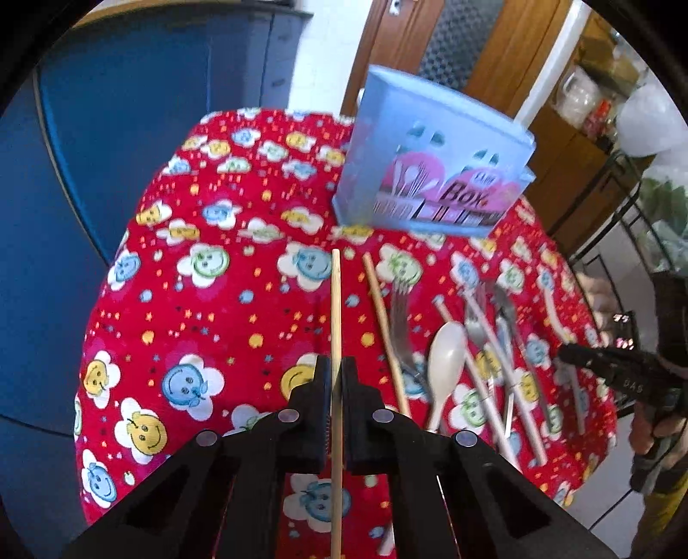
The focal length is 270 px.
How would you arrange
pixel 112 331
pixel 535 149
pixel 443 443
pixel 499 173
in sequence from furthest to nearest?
pixel 535 149 → pixel 499 173 → pixel 112 331 → pixel 443 443

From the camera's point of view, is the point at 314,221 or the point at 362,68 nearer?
the point at 314,221

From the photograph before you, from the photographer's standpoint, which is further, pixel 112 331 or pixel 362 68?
pixel 362 68

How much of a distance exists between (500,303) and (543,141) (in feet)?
3.779

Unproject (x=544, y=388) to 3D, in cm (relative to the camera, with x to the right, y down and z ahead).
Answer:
(19.5, 8.9, 18.6)

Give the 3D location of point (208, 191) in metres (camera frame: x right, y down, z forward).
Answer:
(-0.131, -0.103, 0.230)

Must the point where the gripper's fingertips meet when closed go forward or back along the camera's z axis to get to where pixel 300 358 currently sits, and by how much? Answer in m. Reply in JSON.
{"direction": "forward", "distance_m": 0.030}

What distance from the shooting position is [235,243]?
0.186 m

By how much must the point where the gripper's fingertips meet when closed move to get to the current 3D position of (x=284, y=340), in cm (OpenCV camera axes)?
(-3.4, -0.6, 3.4)

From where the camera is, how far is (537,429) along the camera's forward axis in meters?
0.163

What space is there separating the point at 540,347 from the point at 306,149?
1.154 ft

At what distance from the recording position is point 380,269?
0.202 meters

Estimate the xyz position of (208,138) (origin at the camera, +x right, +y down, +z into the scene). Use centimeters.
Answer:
(-17.5, -20.9, 27.9)

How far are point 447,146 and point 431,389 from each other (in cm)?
17.1

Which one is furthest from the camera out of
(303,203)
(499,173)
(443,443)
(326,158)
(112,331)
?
(326,158)

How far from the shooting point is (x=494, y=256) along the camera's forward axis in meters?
0.251

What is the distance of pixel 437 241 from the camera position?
23.0 cm

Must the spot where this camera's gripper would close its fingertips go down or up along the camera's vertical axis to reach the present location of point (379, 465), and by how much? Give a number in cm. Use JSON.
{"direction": "down", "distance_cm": 1.7}

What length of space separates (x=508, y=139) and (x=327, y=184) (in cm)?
18.7

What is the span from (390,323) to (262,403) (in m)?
0.099

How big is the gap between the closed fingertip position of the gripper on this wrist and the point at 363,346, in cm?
4.7

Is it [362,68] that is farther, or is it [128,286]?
[362,68]

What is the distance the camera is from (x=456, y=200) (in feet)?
0.685

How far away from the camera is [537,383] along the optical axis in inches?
7.31

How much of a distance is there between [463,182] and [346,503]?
9.64 inches

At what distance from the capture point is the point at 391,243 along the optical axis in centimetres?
21.5

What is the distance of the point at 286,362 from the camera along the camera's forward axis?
0.157 m
